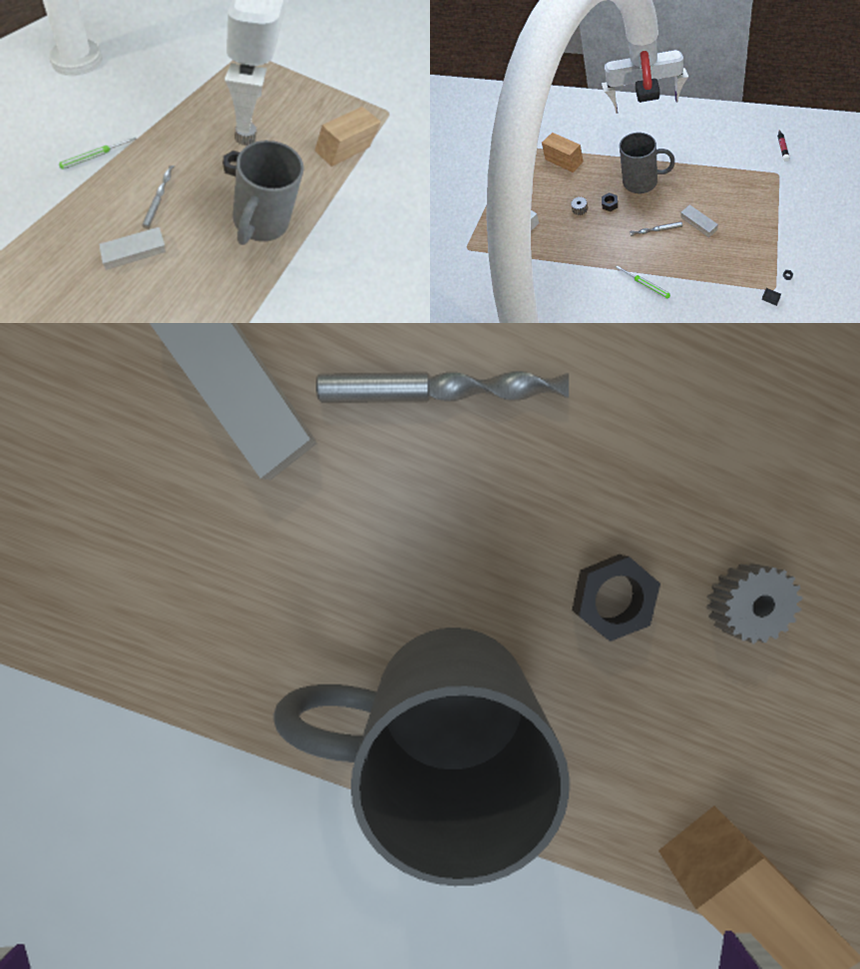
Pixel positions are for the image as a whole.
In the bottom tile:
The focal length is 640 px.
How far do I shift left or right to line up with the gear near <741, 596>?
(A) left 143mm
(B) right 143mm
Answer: (B) right 143mm
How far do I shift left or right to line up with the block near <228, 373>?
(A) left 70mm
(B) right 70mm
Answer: (A) left 70mm
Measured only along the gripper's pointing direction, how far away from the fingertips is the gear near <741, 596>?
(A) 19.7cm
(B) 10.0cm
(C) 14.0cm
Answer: (A) 19.7cm
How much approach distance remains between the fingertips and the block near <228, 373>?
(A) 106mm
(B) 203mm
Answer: (B) 203mm
